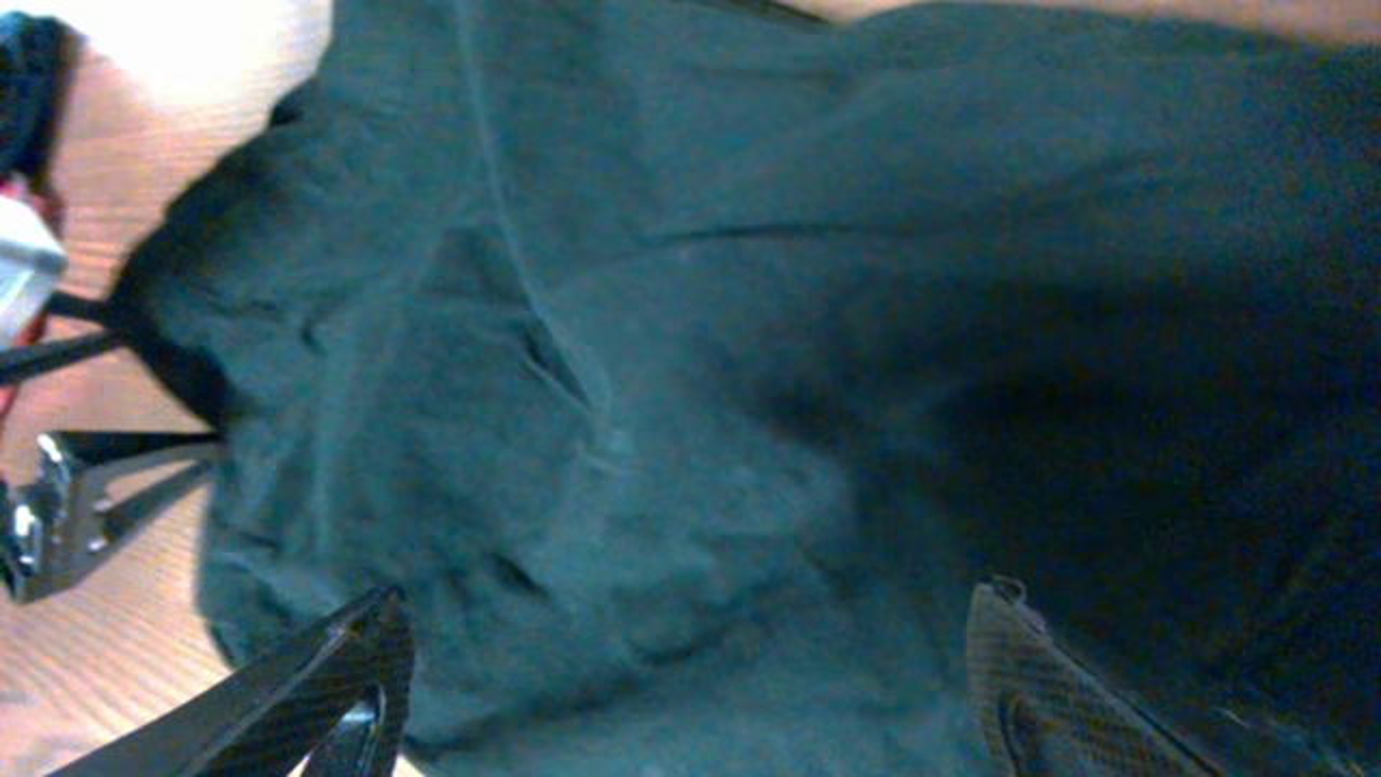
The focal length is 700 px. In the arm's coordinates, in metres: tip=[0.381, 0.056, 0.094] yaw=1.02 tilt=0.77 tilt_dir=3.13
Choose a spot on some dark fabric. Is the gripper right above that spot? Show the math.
Dark fabric: at (706, 322)
Going straight down, the gripper lands at: (855, 593)
Offset right in the image ≈ -0.039 m
Offset up in the image ≈ 0.076 m
Image right, in the arm's axes = (cos(yaw), sin(yaw)) = (cos(1.02), sin(1.02)) = (0.523, 0.852)
Image up, in the arm's axes = (-sin(yaw), cos(yaw)) = (-0.852, 0.523)
Move = offset right · image right + offset up · image up = -0.039 · (0.523, 0.852) + 0.076 · (-0.852, 0.523) = (-0.085, 0.007) m
Target = tip + move = (0.381, 0.056) + (-0.085, 0.007) = (0.296, 0.063) m
Length of the move = √((-0.085)² + 0.007²) = 0.085 m
Lined up (within 0.02 m)? 0.085 ≥ 0.02, so no
